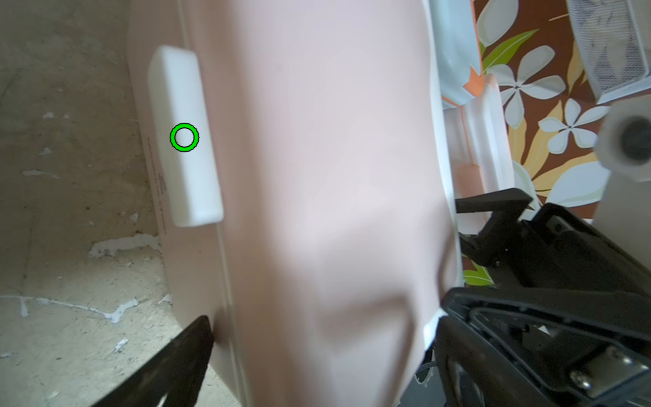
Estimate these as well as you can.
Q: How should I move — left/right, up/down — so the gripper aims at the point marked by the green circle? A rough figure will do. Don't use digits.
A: thirty-six millimetres to the left and seventy-five millimetres up
